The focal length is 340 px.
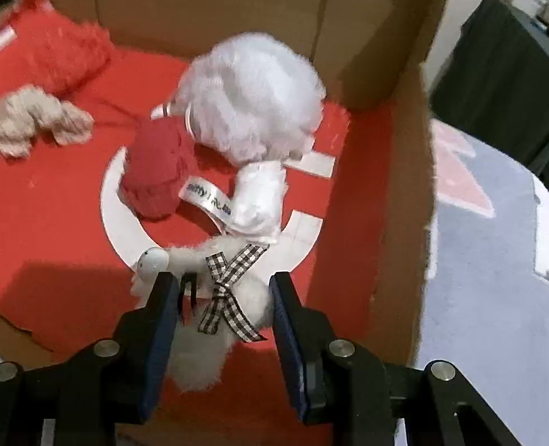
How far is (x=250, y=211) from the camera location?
0.18m

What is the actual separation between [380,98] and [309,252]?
0.14 m

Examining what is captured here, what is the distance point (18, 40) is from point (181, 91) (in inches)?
7.59

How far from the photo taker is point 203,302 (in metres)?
0.11

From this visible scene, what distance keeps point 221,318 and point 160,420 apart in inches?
2.40

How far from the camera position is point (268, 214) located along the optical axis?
0.18 meters

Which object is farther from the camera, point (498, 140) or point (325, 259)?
point (498, 140)

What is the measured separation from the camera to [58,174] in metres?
0.19

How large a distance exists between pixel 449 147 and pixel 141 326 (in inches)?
11.29

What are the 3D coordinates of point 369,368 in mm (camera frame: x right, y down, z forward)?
(23, 34, 72)

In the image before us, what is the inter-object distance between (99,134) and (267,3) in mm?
156

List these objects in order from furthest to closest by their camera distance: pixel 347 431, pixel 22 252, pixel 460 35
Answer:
pixel 460 35 > pixel 22 252 > pixel 347 431

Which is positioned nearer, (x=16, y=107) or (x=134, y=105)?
(x=16, y=107)

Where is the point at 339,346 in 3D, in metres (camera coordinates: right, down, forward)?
(0.017, 0.031, 0.080)

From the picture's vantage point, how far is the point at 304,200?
21.4 centimetres

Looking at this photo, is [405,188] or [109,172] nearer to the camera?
[405,188]

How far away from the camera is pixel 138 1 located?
23.3 centimetres

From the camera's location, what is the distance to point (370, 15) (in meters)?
0.20

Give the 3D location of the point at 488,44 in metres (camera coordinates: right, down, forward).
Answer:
(0.669, -0.503, 0.783)

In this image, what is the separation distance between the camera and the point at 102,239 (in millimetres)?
172

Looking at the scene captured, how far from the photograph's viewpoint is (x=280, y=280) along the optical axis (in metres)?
0.11

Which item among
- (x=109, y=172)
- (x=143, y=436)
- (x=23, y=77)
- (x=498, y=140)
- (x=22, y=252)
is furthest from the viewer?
(x=498, y=140)

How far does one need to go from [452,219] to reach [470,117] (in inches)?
33.41
